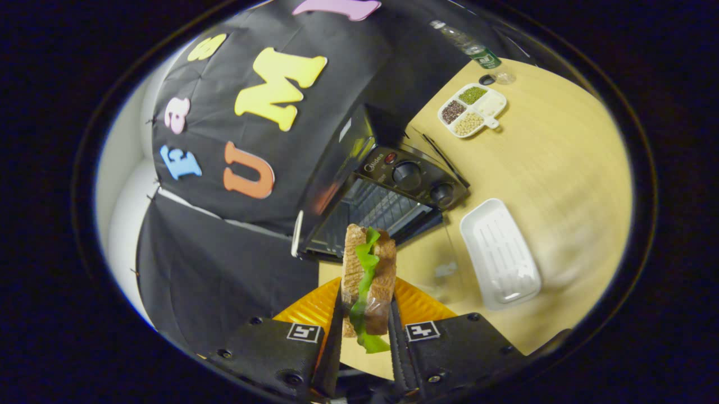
### What distance separates the black electric oven @ 393,185 from the camera? Tell me briefly.
That's 23.6 cm.

### How far does the camera sit from pixel 269,291? Tell me briefly.
I'd say 99.2 cm.

### Say the depth of the empty white tray @ 500,255. Tell me briefly.
It's about 18.5 cm away.

### Tell me the distance from the viewpoint to pixel 425,186. Tell me briefly.
24.3 cm.

### Answer this for the image: pixel 228,188 closer to the camera than pixel 345,76? (yes/no)
No.

### Would pixel 349,287 be more than 5.4 cm from the camera in this shot? (yes/no)
Yes.

### Camera-to-pixel 287,150 range? Tell me briefly.
The depth is 66.1 cm.

